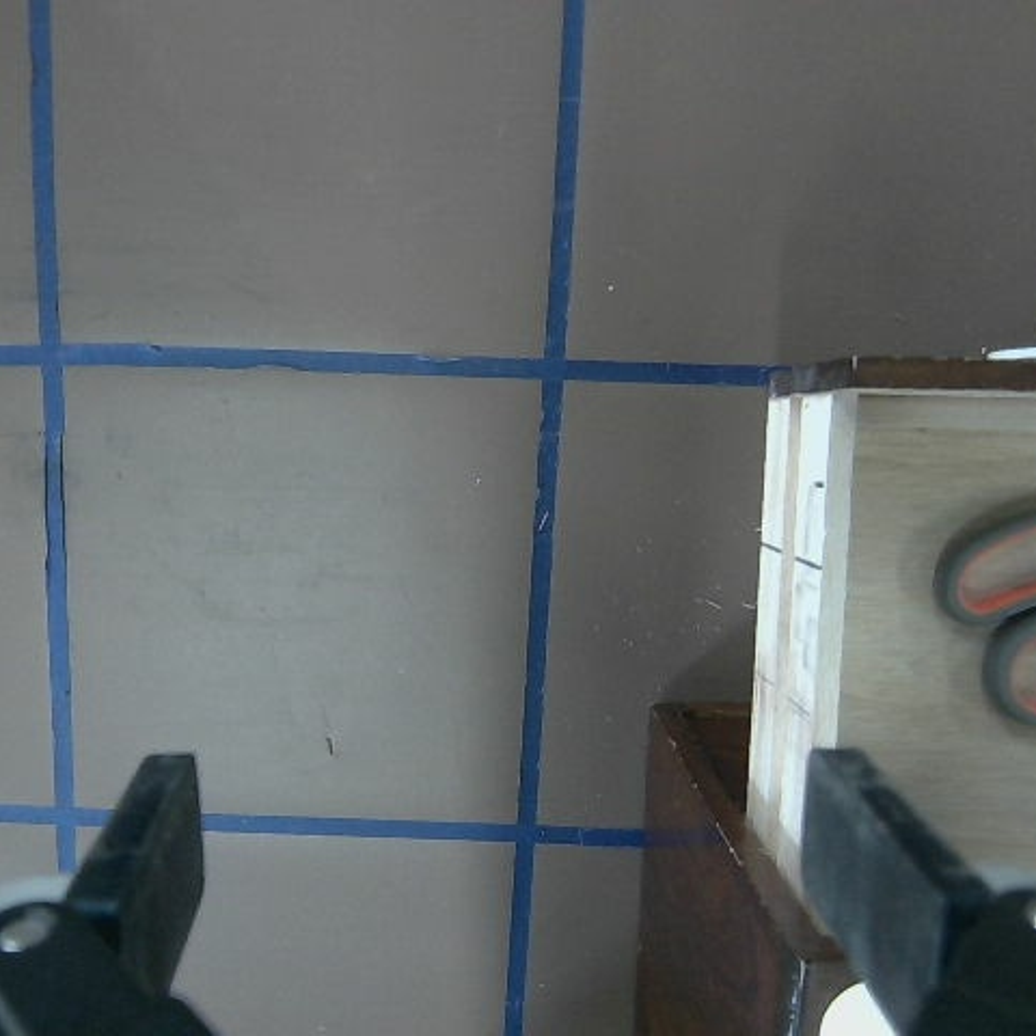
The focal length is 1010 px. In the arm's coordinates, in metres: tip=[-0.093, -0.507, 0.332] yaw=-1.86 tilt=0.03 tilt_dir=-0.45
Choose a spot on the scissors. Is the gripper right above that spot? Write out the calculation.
Scissors: at (1024, 577)
Going straight down, the gripper lands at: (466, 477)
Gap right in the picture ≈ 0.203 m
Gap up in the picture ≈ -0.024 m
Picture right, in the arm's axes = (cos(yaw), sin(yaw)) = (cos(-1.86), sin(-1.86)) = (-0.285, -0.958)
Picture up, in the arm's axes = (-sin(yaw), cos(yaw)) = (0.958, -0.285)
Move = gap right · picture right + gap up · picture up = 0.203 · (-0.285, -0.958) + (-0.024) · (0.958, -0.285) = (-0.081, -0.188) m
Target = tip + move = (-0.093, -0.507) + (-0.081, -0.188) = (-0.174, -0.695) m
Length of the move = √((-0.081)² + (-0.188)²) = 0.205 m
Lined up (within 0.02 m)? 0.205 ≥ 0.02, so no
